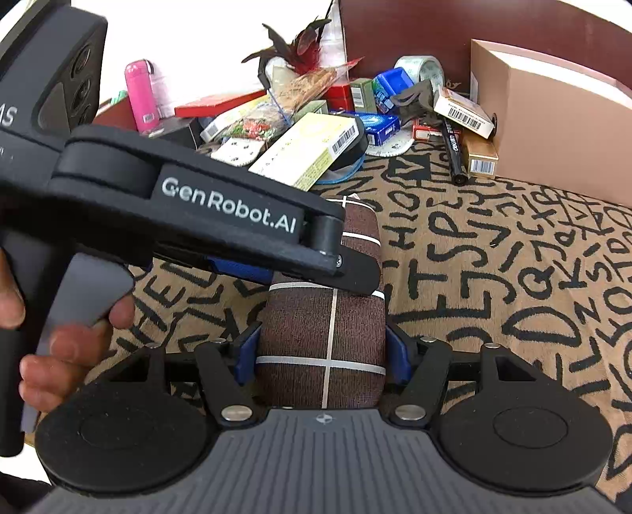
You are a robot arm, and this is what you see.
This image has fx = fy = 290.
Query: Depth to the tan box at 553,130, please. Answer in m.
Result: 0.192 m
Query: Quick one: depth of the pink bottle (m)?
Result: 0.531 m
